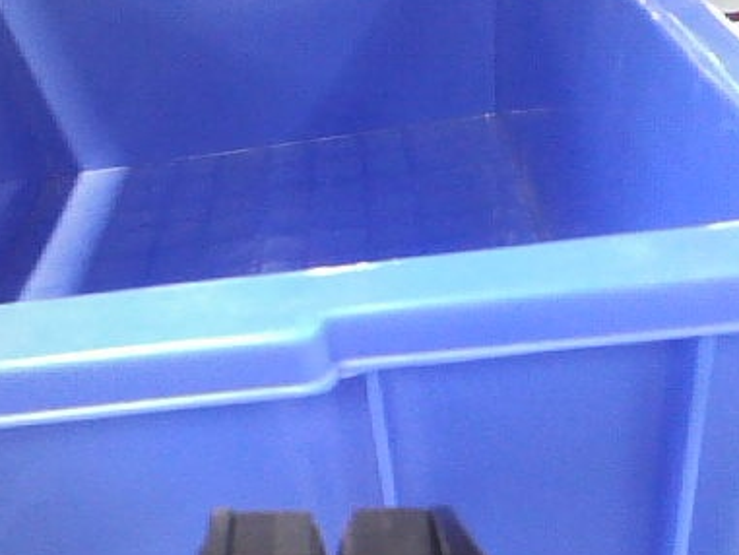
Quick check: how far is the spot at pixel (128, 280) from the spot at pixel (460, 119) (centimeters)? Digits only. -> 24.4
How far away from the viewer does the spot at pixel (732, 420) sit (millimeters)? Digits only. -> 213
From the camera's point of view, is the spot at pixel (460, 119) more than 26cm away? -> yes
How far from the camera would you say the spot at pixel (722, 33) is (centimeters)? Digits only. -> 27.0
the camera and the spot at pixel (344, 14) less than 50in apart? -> yes
